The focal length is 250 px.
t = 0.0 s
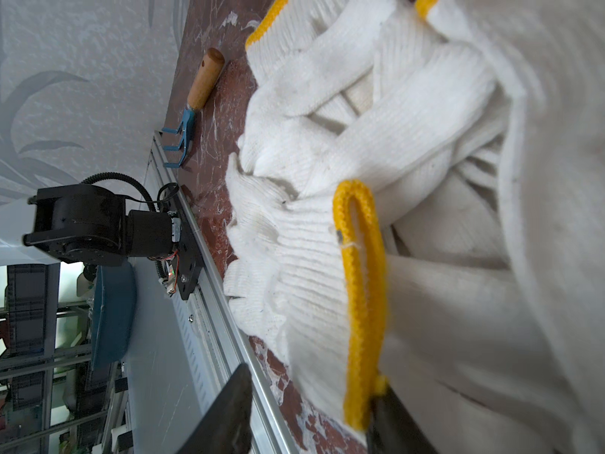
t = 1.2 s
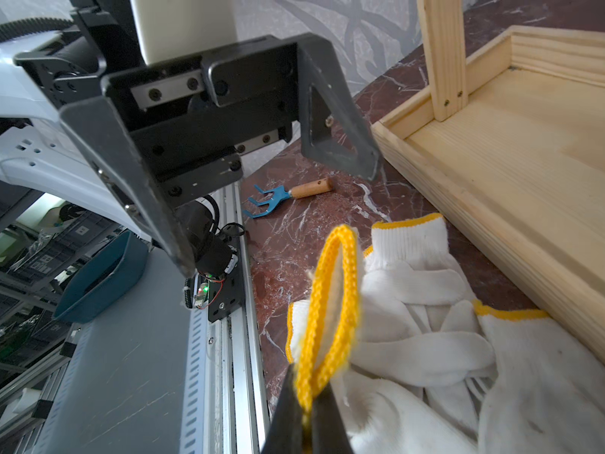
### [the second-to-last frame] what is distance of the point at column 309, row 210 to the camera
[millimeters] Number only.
103

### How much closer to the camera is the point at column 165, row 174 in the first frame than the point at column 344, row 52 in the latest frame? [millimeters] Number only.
117

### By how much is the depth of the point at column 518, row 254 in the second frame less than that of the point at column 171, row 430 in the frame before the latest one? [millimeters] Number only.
156

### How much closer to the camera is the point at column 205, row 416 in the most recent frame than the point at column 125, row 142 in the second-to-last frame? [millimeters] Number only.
248

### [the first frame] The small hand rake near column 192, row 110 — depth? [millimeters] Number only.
369

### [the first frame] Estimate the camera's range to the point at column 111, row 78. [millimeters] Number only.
502

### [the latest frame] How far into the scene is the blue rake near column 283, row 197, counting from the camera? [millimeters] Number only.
501

